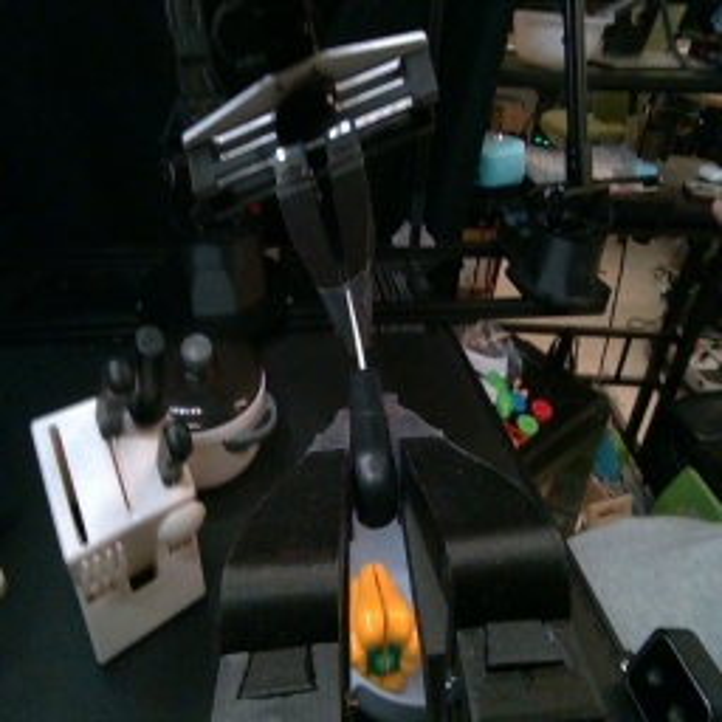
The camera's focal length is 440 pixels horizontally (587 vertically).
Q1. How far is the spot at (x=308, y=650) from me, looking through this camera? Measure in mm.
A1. 70 mm

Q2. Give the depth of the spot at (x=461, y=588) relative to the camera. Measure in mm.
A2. 70 mm

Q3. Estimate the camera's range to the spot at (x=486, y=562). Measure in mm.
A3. 71 mm

